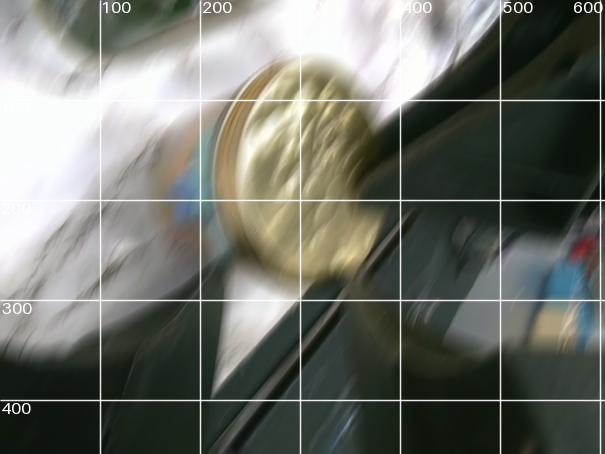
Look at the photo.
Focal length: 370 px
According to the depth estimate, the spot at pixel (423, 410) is 0.05m from the camera.
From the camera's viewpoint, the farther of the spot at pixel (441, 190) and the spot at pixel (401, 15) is the spot at pixel (401, 15).
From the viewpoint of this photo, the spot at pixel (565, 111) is 0.12m away.
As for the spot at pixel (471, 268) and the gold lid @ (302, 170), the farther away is the spot at pixel (471, 268).
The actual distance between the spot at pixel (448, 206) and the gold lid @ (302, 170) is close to 0.06m.
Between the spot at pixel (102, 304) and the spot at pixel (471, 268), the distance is 0.37m.
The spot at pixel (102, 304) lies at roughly 0.15m from the camera.
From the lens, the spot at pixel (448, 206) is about 0.15m away.
